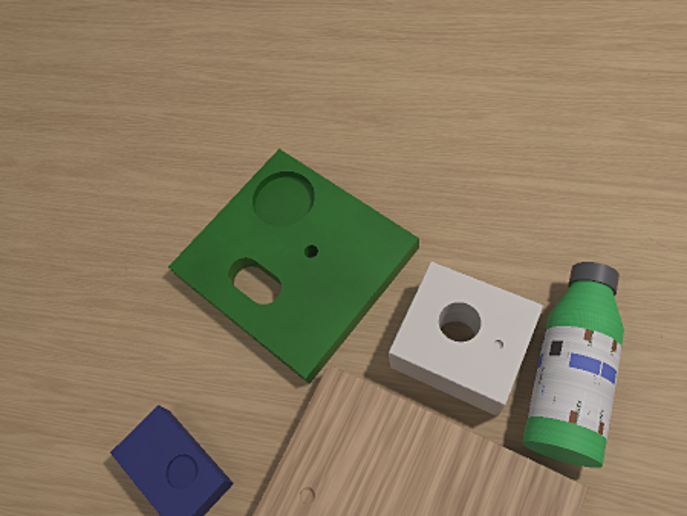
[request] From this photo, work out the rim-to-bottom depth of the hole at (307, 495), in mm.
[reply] 3 mm
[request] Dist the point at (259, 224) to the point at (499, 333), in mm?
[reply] 196 mm
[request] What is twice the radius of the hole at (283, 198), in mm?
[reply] 50 mm
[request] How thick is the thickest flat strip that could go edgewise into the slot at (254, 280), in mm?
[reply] 25 mm
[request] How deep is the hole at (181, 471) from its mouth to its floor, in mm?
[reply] 4 mm
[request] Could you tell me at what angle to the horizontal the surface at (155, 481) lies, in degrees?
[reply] 0 deg
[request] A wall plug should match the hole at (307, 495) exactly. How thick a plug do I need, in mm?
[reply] 10 mm
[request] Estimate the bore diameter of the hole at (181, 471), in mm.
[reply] 21 mm
